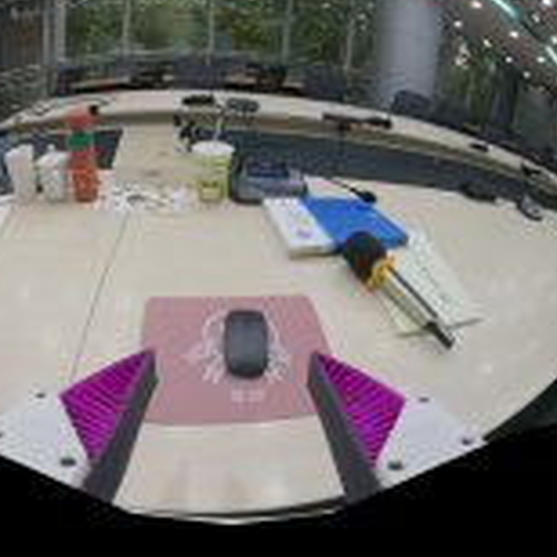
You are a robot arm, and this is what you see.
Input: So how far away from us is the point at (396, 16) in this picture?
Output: 279.4 centimetres
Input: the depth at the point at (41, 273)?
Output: 44.3 centimetres
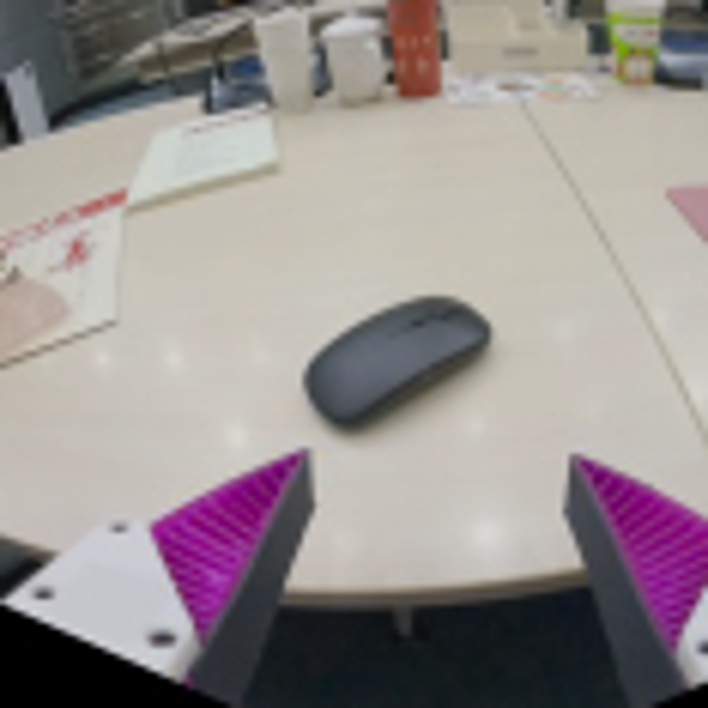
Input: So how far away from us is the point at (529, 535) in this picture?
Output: 22.0 centimetres
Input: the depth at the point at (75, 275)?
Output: 45.4 centimetres
